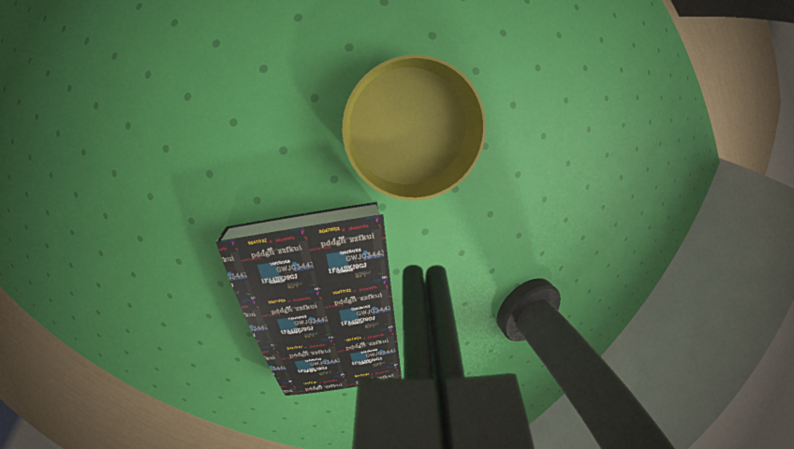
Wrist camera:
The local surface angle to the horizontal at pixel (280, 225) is 88 degrees.
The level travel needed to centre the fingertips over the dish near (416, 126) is 2.0in.
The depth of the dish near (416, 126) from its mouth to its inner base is 1.0in.
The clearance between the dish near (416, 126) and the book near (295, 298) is 0.6in.
